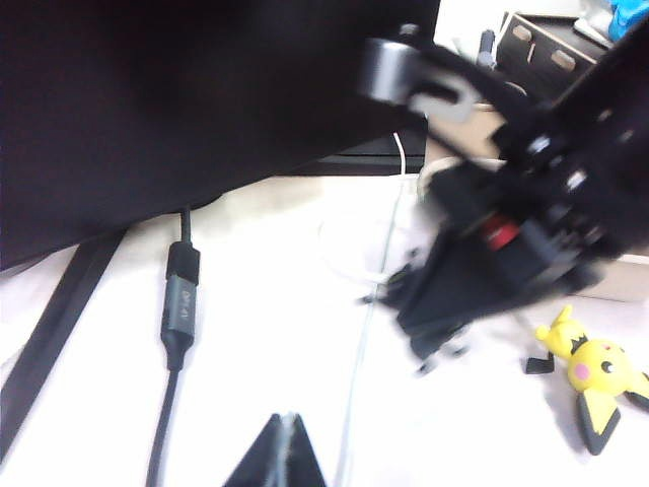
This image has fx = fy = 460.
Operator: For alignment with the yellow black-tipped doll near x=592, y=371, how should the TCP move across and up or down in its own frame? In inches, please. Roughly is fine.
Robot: The gripper should go 5 in to the right and 4 in down.
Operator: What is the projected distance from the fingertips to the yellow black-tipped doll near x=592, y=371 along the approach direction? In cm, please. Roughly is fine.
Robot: 11 cm ahead.
